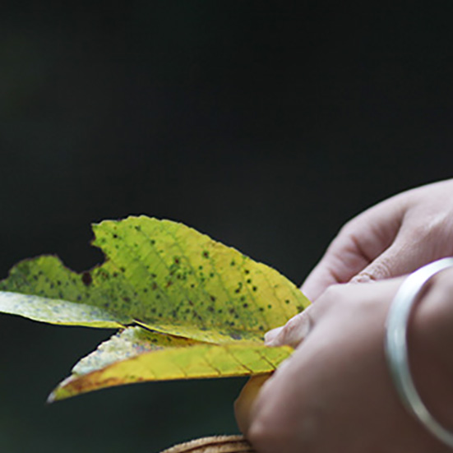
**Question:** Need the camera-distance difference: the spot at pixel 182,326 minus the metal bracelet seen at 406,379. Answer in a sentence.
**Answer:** The spot at pixel 182,326 is more remote from the camera than the metal bracelet seen at 406,379 by 108 mm.

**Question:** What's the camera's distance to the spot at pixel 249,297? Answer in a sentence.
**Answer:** Measured from the camera, the spot at pixel 249,297 is 503 mm away.

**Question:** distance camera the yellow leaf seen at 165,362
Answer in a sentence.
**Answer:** The camera is separated from the yellow leaf seen at 165,362 by 424 mm.

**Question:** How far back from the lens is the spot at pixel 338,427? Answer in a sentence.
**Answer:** From the lens, the spot at pixel 338,427 is about 395 mm away.

